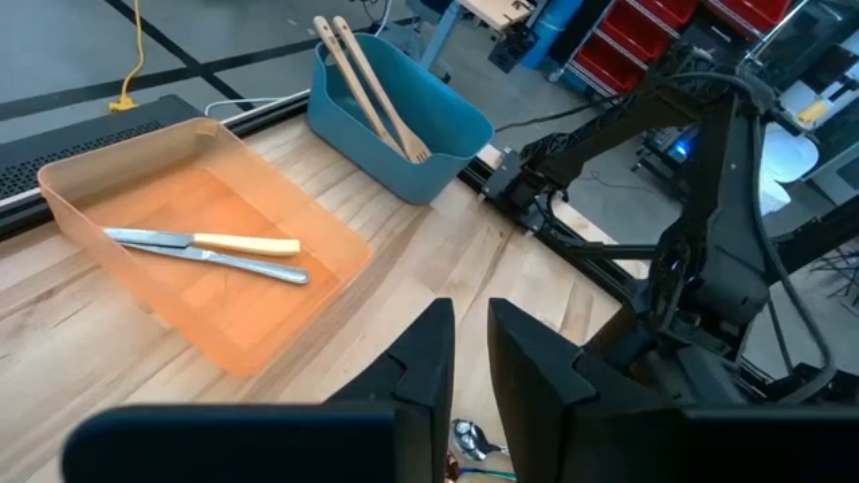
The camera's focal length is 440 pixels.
- Align with the silver utensil @ [473, 443]: left or right?
- Right
- For alignment with the knife @ [278, 247], would you move the gripper left or right?
- Left
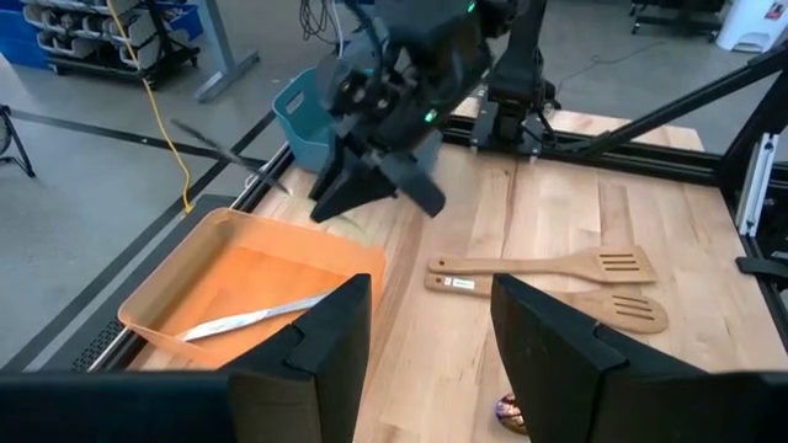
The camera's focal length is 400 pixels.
- Align with the knife @ [223, 325]: left or right?
- Left
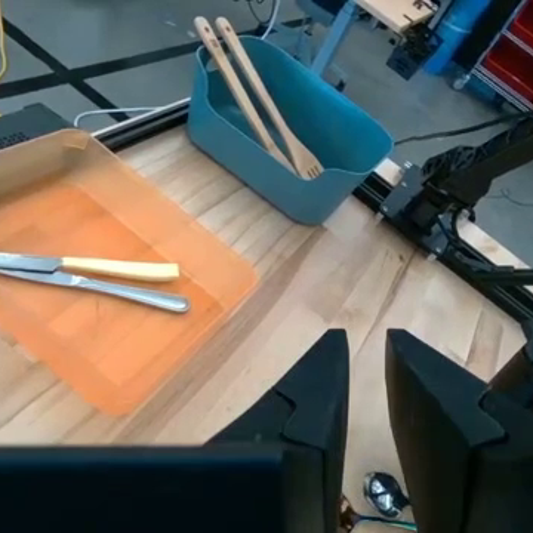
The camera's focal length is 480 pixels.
- Align with the knife @ [14, 261]: left or right?
- Left
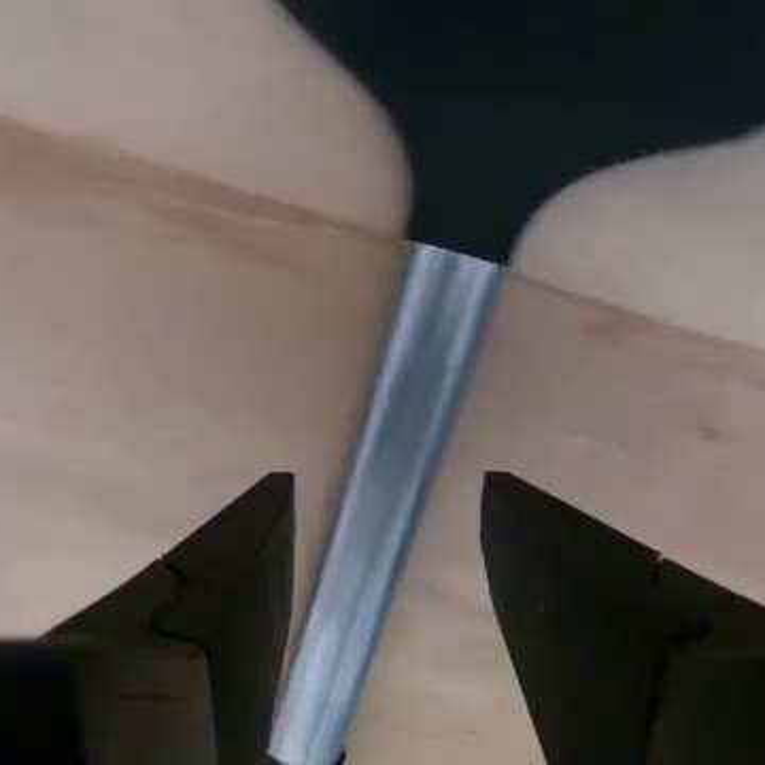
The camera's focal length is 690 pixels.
- Align with the black spatula: left or right?
- Right
